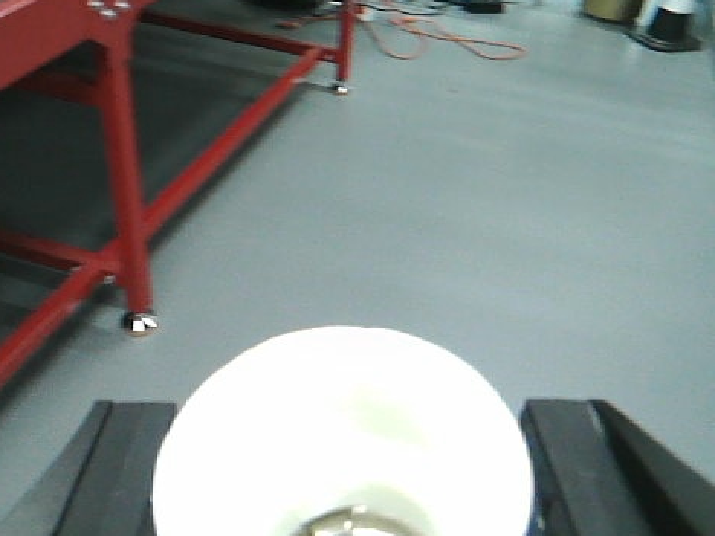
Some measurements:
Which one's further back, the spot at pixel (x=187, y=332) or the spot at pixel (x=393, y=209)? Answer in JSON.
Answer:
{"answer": "spot at pixel (x=393, y=209)"}
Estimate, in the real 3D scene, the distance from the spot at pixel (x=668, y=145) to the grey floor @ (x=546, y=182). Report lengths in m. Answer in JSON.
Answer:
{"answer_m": 0.54}
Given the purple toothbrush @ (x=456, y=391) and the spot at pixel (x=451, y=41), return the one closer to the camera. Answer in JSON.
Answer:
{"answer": null}
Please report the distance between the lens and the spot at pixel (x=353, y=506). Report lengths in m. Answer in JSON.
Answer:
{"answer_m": 0.12}
